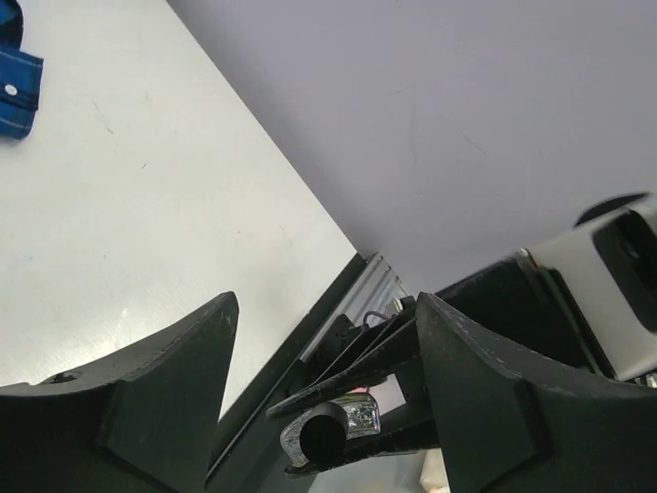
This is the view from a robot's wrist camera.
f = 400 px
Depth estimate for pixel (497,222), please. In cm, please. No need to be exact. It's roughly 74 centimeters from the lens.
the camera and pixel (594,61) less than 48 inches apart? yes
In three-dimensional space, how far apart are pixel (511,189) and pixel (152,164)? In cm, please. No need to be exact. roughly 60 centimeters
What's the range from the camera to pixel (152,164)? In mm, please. Its depth is about 612 millimeters.
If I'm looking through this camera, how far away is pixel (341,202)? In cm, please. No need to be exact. It's about 88 centimeters away.
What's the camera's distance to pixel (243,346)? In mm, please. About 601 millimeters.
